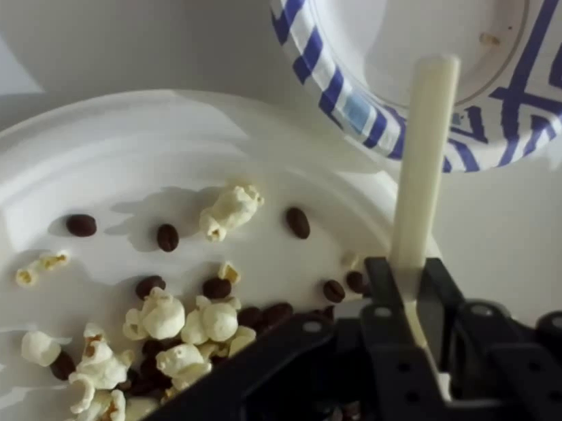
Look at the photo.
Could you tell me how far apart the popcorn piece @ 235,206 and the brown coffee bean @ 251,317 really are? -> 4.6 cm
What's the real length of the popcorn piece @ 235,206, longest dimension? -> 2.6 cm
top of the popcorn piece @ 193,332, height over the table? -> 2.0 cm
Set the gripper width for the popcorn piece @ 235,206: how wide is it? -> 1.3 cm
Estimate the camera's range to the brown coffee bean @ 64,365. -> 17.3 cm
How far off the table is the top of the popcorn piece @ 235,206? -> 1.9 cm
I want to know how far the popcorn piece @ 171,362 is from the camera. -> 17.3 cm
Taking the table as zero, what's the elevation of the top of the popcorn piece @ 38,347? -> 1.6 cm
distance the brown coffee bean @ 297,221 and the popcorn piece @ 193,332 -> 5.8 cm
